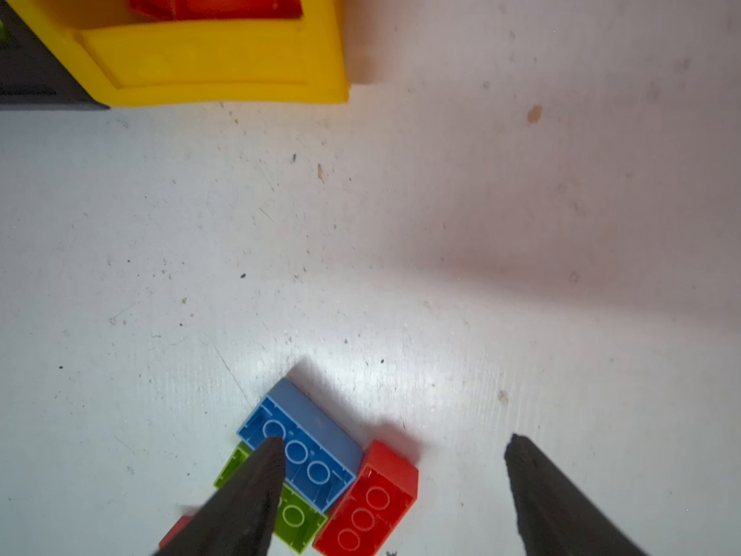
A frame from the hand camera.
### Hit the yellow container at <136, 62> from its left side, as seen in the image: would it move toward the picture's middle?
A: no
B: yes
B

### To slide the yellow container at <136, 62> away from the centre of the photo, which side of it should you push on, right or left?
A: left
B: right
B

